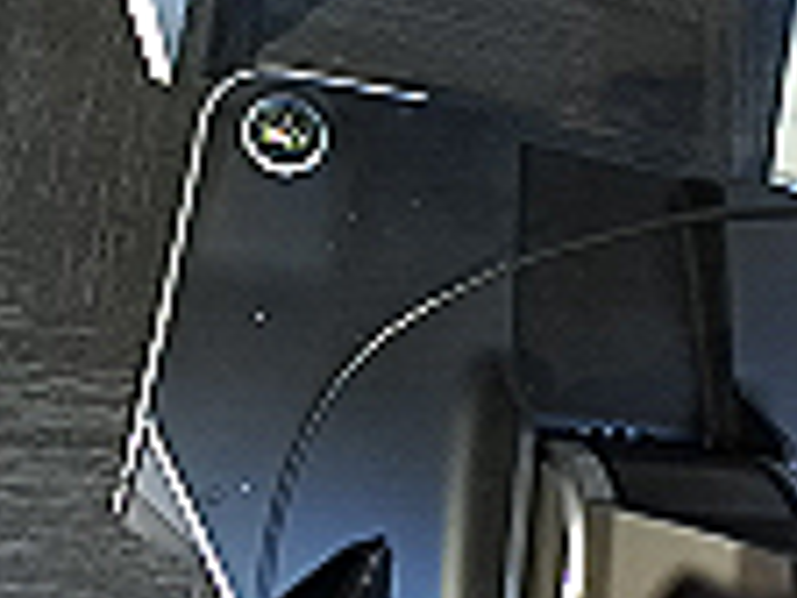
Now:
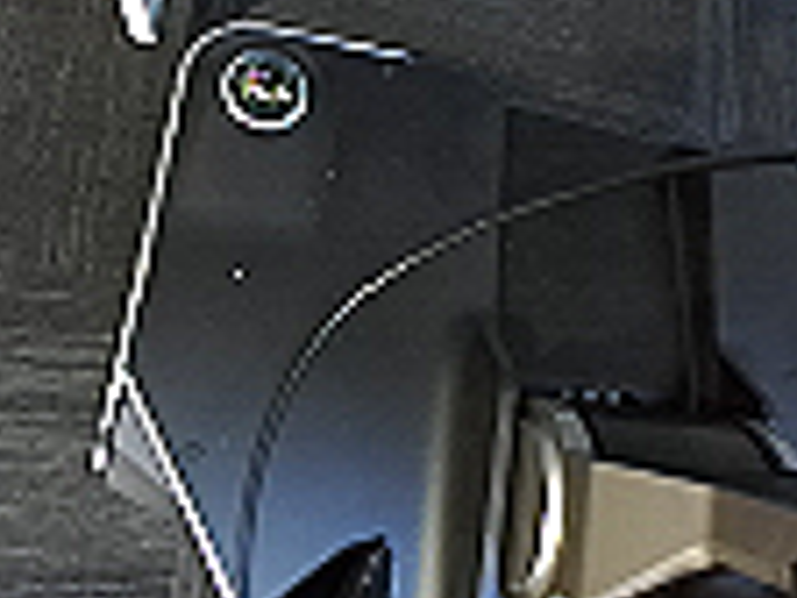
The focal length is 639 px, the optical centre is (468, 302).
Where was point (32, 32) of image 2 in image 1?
[53, 72]
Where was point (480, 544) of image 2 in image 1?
[501, 587]
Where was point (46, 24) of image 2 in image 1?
[67, 65]
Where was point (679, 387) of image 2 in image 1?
[695, 422]
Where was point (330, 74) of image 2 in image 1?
[348, 117]
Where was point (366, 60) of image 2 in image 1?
[386, 103]
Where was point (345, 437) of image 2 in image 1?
[364, 481]
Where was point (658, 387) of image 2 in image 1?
[674, 422]
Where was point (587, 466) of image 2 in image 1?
[609, 514]
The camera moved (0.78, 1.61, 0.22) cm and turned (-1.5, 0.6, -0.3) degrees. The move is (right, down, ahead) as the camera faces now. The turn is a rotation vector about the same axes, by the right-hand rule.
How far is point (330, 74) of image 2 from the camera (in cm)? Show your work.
In image 1: (348, 117)
Lens distortion: small
With the camera's turn undone = (348, 117) rotated by (1.5, -0.6, 0.3) degrees = (341, 98)
Shift in y = 98 - 74 = 24 px
Pixels from centre = 98 - 302 = -204 px
Depth = (focal length * move down - pixels from centre * move ahead) / shift = (639 * 1.61 - (-204) * 0.22) / 24 = (1028.79 - (-44.88)) / 24 = 1073.67 / 24 = 44.7 cm
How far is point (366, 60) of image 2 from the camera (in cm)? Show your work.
In image 1: (386, 103)
Lens distortion: small
With the camera's turn undone = (386, 103) rotated by (1.5, -0.6, 0.3) degrees = (380, 84)
Shift in y = 84 - 60 = 24 px
Pixels from centre = 84 - 302 = -218 px
Depth = (focal length * move down - pixels from centre * move ahead) / shift = (639 * 1.61 - (-218) * 0.22) / 24 = (1028.79 - (-47.96)) / 24 = 1076.75 / 24 = 44.9 cm
